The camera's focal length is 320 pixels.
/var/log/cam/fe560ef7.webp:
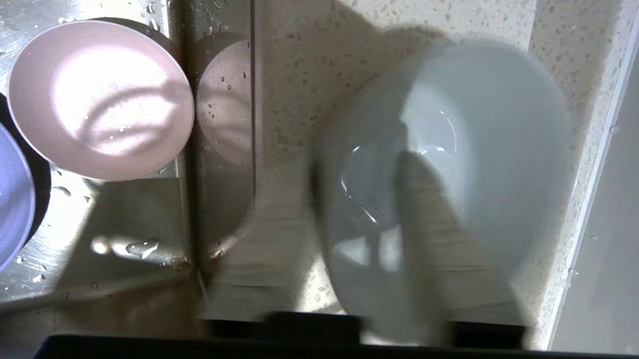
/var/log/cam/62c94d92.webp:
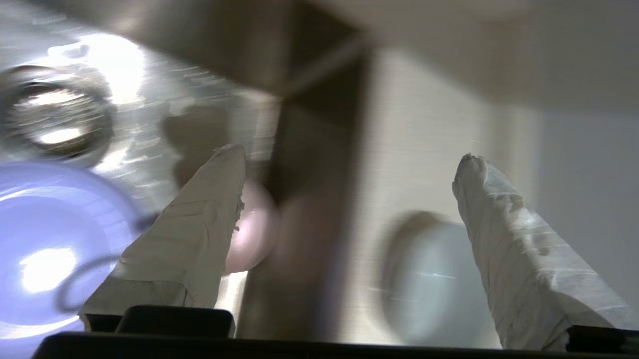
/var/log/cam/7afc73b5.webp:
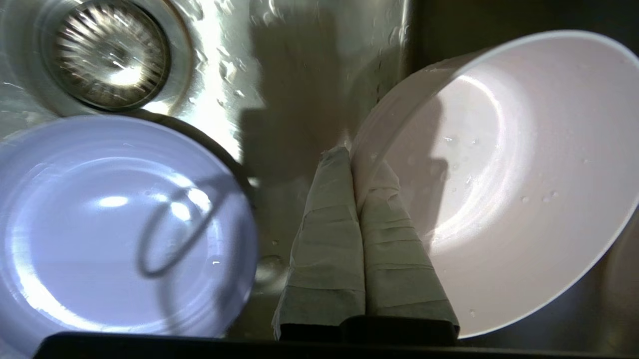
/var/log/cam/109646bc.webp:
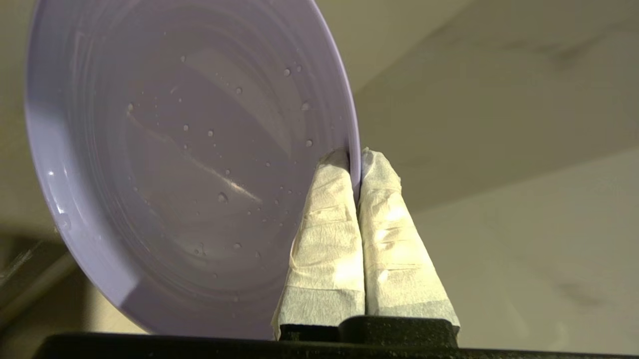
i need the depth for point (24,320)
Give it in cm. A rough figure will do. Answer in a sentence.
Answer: Point (24,320) sits about 42 cm away.
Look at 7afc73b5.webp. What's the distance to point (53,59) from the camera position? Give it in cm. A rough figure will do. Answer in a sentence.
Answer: The camera is 24 cm from point (53,59).
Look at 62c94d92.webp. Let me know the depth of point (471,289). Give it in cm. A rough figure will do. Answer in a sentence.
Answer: It's 31 cm away.
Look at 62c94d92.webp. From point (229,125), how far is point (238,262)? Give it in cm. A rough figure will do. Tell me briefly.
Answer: 18 cm
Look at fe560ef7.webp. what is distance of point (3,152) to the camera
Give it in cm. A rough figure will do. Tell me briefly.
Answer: About 26 cm from the camera.
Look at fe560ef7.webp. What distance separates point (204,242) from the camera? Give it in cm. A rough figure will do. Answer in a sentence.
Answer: The camera is 34 cm from point (204,242).
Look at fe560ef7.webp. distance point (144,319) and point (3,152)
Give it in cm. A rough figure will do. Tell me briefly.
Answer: Just about 19 cm.
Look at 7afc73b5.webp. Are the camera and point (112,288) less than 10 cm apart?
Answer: no
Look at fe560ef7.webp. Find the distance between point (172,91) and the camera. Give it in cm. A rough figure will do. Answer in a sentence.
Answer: Point (172,91) sits about 29 cm away.
